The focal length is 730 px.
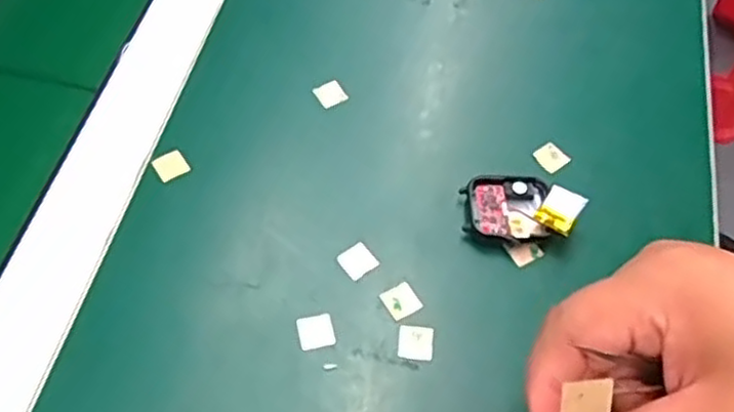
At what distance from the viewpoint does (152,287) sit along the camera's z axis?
1.125 ft

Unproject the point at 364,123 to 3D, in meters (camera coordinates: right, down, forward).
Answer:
(-0.001, -0.046, 0.404)

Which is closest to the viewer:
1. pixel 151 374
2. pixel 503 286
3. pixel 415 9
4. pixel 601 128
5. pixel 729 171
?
pixel 151 374

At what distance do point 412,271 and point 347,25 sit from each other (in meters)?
0.172

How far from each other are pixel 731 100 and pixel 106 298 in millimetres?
1221

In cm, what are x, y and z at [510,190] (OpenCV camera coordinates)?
(7.4, -0.8, 37.5)

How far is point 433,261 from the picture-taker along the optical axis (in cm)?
35.9

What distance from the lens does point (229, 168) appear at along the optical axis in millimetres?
383

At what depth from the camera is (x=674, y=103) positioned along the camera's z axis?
1.382ft

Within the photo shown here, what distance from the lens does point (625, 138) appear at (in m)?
0.413

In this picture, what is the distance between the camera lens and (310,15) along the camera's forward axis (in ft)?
1.464

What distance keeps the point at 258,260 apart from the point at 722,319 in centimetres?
20.8

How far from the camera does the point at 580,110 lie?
42.4 cm

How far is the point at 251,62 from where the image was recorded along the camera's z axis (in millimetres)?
424

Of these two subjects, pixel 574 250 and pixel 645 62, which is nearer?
pixel 574 250

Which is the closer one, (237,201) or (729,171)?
(237,201)

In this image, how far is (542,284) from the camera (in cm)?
35.8

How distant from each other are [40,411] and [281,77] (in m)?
0.216

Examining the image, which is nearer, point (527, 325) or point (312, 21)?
point (527, 325)

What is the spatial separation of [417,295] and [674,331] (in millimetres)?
135

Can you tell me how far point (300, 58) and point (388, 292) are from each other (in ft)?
0.520

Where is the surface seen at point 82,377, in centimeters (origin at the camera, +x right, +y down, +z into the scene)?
(-12.4, 7.5, 31.6)

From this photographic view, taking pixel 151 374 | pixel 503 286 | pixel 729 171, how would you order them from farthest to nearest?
pixel 729 171 > pixel 503 286 > pixel 151 374
